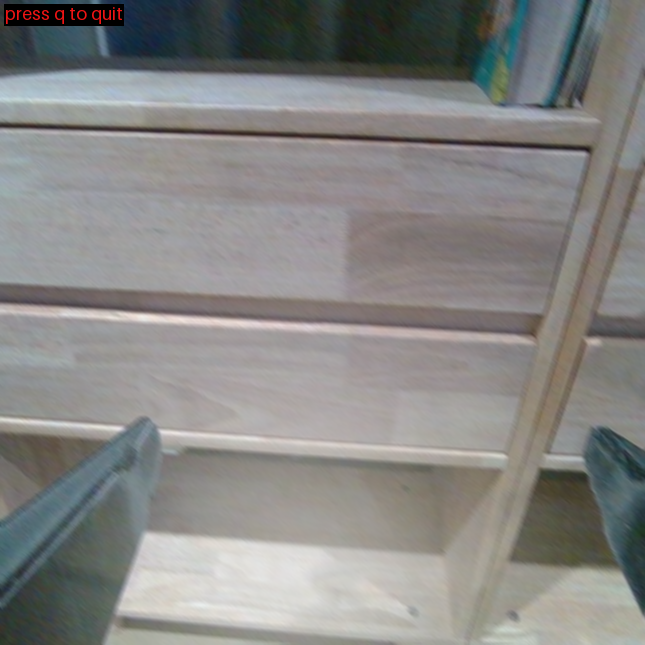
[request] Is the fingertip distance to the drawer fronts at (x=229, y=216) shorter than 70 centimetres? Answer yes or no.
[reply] Yes.
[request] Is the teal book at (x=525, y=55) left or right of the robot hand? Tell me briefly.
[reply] Right, as far as I can tell.
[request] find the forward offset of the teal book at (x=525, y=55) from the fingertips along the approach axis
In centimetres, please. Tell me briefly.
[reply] I'd say 33.8 centimetres.
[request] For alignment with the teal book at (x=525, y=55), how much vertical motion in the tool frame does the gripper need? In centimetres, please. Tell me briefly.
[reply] Offset is 4.9 centimetres up.
